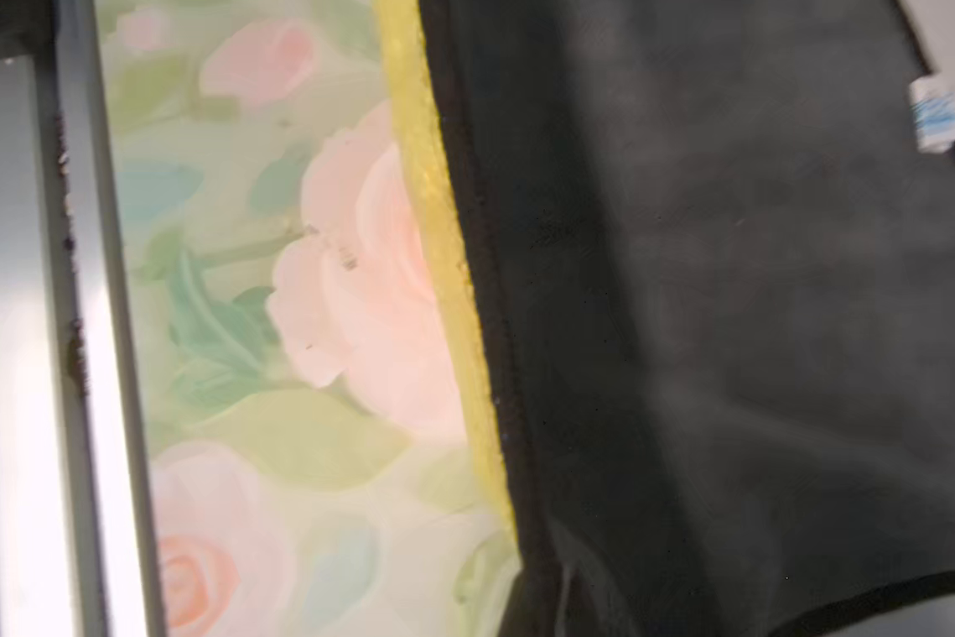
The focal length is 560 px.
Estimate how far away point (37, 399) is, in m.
0.18
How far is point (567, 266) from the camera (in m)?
0.20
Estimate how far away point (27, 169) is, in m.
0.20
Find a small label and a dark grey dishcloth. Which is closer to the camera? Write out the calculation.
Small label: pixel (942, 128), depth ~ 23.7 cm
Dark grey dishcloth: pixel (791, 425), depth ~ 19.7 cm
Compare the depths: 19.7 < 23.7
Answer: dark grey dishcloth
